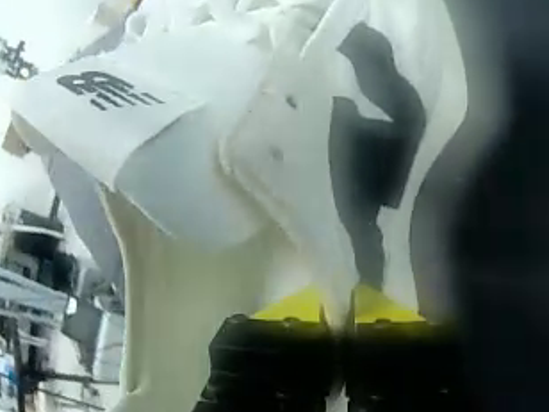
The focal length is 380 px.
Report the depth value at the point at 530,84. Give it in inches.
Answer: 8.2 in
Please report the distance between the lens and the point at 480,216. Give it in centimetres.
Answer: 22.2 cm
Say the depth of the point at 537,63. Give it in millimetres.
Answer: 207 mm
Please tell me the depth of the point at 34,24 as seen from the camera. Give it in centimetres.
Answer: 339.9 cm
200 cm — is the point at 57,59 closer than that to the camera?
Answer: no
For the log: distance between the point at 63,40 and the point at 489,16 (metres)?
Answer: 4.723 m
